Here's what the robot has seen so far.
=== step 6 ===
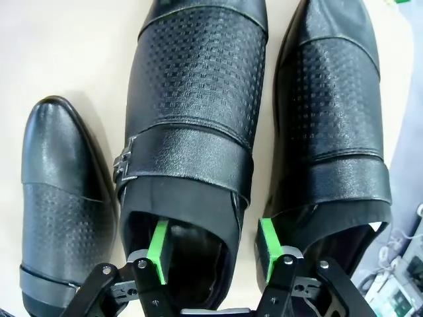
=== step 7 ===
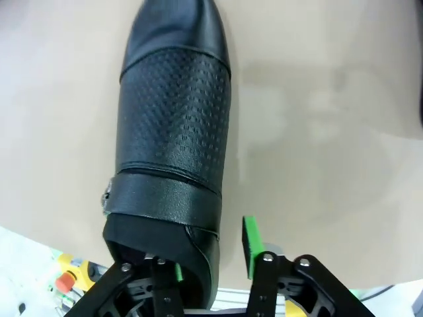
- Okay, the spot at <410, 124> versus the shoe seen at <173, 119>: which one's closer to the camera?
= shoe seen at <173, 119>
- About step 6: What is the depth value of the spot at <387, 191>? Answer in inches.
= 4.1
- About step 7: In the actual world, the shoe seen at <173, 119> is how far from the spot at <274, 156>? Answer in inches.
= 3.7
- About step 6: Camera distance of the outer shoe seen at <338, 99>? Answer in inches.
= 4.8
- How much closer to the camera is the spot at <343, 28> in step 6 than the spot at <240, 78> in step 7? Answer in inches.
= 1.9
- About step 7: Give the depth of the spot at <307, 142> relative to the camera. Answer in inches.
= 7.1
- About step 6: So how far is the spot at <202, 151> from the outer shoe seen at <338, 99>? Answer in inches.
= 3.4
